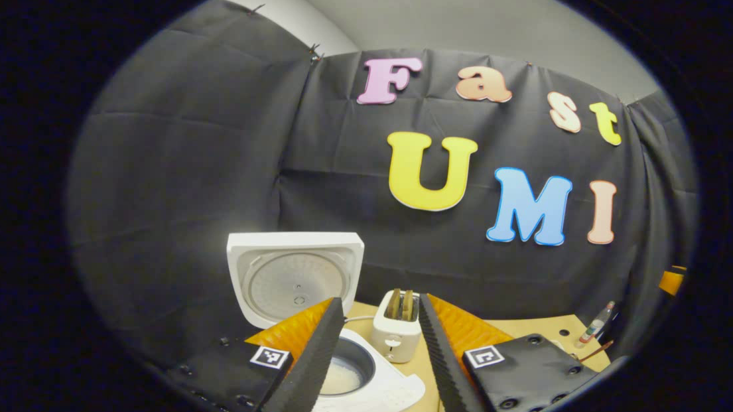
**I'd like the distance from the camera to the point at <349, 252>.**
Roughly 40.1 cm from the viewpoint.

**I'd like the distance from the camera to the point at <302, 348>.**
Roughly 8.1 cm from the viewpoint.

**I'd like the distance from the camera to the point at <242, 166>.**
Roughly 78.0 cm from the viewpoint.

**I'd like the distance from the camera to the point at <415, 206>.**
Roughly 81.1 cm from the viewpoint.

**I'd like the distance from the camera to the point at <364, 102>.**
Roughly 88.9 cm from the viewpoint.

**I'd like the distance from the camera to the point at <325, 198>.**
Roughly 93.0 cm from the viewpoint.

